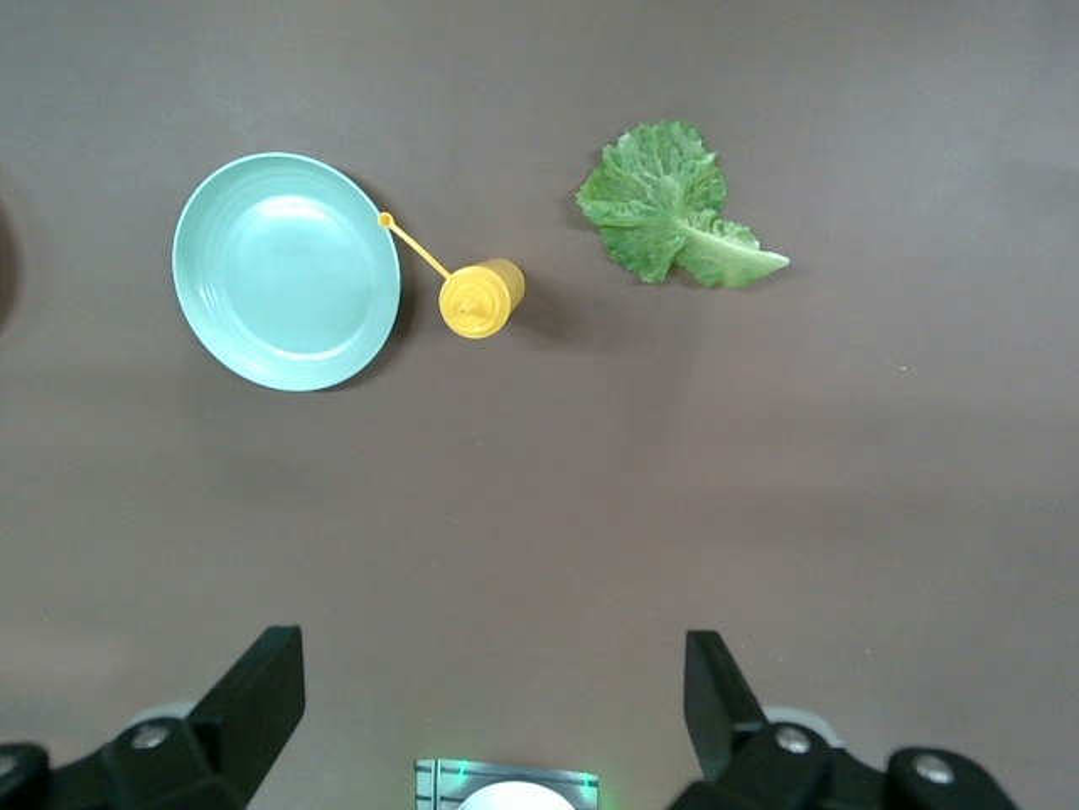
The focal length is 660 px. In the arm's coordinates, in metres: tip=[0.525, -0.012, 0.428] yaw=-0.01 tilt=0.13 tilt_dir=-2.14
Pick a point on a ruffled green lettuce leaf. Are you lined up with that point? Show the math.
Ruffled green lettuce leaf: pixel (675, 228)
Going straight down, the gripper lands at: (558, 367)
Offset right in the image ≈ 0.096 m
Offset up in the image ≈ 0.118 m
Image right, in the arm's axes = (cos(yaw), sin(yaw)) = (cos(-0.01), sin(-0.01)) = (1.000, -0.010)
Image up, in the arm's axes = (-sin(yaw), cos(yaw)) = (0.010, 1.000)
Move = offset right × image right + offset up × image up = 0.096 × (1.000, -0.010) + 0.118 × (0.010, 1.000) = (0.097, 0.117) m
New position = tip + move = (0.525, -0.012) + (0.097, 0.117) = (0.622, 0.105) m
Distance to move = √(0.097² + 0.117²) = 0.152 m
Lined up (within 0.02 m)? 0.152 ≥ 0.02, so no
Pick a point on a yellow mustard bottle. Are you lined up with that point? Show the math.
Yellow mustard bottle: pixel (479, 297)
Going straight down, the gripper lands at: (558, 367)
Offset right in the image ≈ -0.046 m
Offset up in the image ≈ 0.072 m
Image right, in the arm's axes = (cos(yaw), sin(yaw)) = (cos(-0.01), sin(-0.01)) = (1.000, -0.010)
Image up, in the arm's axes = (-sin(yaw), cos(yaw)) = (0.010, 1.000)
Move = offset right × image right + offset up × image up = -0.046 × (1.000, -0.010) + 0.072 × (0.010, 1.000) = (-0.045, 0.072) m
New position = tip + move = (0.525, -0.012) + (-0.045, 0.072) = (0.480, 0.060) m
Distance to move = √((-0.045)² + 0.072²) = 0.085 m
Lined up (within 0.02 m)? 0.085 ≥ 0.02, so no
